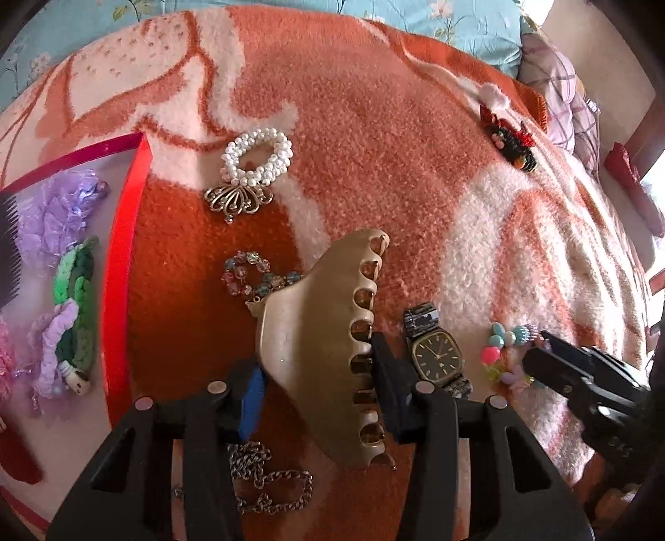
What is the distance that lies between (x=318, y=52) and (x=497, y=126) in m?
0.245

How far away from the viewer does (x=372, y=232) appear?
12.8 cm

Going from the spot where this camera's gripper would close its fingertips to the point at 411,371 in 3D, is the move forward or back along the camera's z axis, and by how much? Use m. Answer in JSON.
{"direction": "back", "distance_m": 0.042}

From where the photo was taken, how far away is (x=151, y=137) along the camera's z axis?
17.1cm

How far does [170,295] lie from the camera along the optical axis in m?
0.134

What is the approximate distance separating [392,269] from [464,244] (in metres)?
0.062

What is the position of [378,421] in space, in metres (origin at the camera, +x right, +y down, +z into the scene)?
(0.025, 0.063, 0.093)

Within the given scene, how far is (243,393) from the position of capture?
7.7cm

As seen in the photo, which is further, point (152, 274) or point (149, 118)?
point (149, 118)

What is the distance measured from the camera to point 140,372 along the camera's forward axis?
0.110 metres

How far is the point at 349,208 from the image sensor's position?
0.168 meters

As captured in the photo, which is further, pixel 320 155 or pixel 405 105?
pixel 405 105

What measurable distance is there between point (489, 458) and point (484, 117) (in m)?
0.353

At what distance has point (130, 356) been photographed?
0.110 m

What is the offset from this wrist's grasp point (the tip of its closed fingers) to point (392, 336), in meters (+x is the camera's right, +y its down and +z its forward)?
(0.039, -0.001, 0.001)

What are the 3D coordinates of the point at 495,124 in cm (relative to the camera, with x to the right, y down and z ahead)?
(21.9, -18.5, 22.5)

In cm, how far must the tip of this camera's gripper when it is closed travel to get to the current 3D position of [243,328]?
4.5

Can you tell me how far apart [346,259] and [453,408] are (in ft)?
0.265

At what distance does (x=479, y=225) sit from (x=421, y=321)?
0.104 metres

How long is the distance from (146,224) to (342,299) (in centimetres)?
13.9

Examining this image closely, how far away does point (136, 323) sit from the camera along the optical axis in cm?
12.0

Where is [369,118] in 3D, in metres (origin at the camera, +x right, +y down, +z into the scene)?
(0.047, -0.146, 0.208)

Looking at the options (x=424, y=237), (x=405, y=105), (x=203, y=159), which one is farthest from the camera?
(x=405, y=105)

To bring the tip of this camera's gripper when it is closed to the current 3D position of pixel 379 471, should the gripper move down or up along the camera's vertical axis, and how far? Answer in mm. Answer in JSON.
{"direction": "down", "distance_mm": 66}

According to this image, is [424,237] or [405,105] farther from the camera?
[405,105]

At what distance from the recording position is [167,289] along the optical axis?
5.31 inches

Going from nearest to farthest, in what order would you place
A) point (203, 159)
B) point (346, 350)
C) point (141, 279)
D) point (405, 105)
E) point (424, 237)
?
point (346, 350) < point (141, 279) < point (424, 237) < point (203, 159) < point (405, 105)
